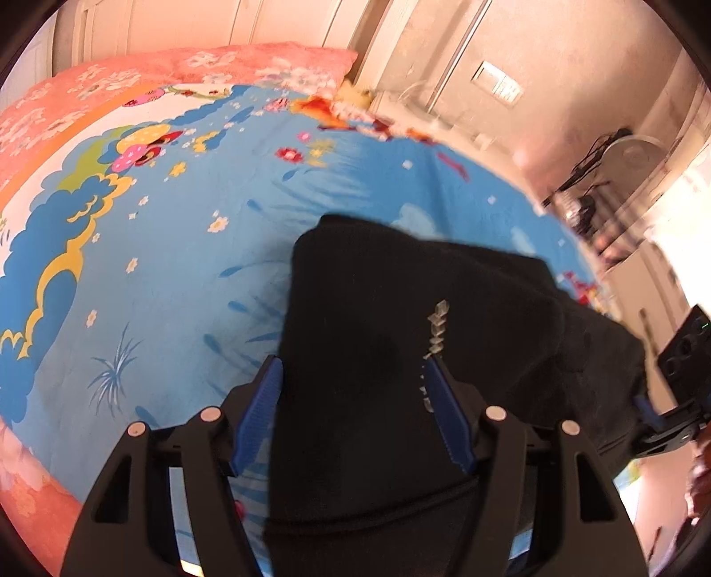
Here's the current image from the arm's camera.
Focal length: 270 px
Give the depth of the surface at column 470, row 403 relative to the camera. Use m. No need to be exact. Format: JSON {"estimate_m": 0.08}
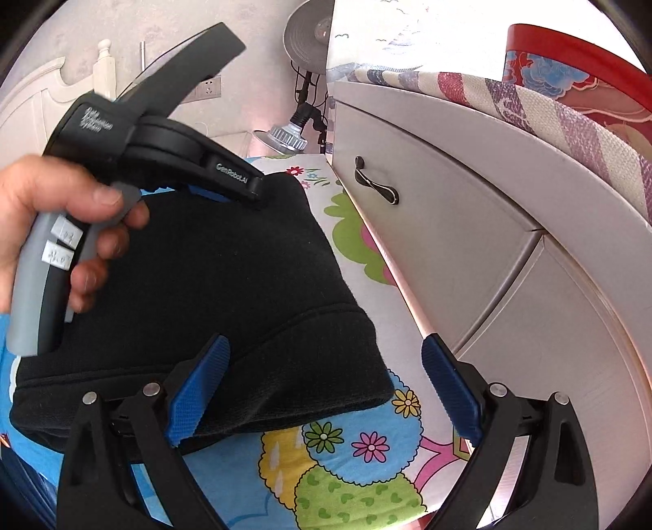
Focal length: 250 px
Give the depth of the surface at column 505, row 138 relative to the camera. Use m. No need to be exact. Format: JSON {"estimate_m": 0.09}
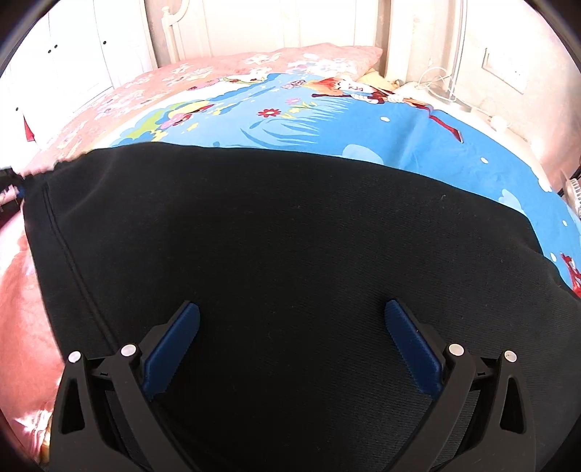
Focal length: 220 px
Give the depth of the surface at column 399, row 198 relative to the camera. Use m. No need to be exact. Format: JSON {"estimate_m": 0.14}
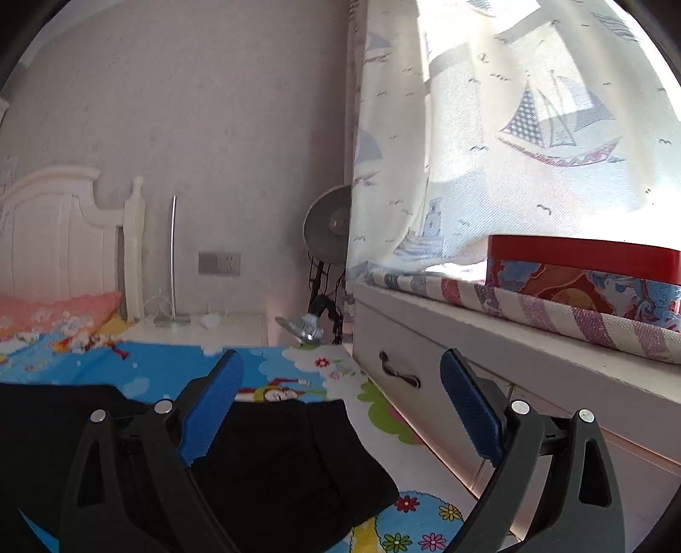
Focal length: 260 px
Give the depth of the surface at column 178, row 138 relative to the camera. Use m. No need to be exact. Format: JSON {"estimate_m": 0.82}
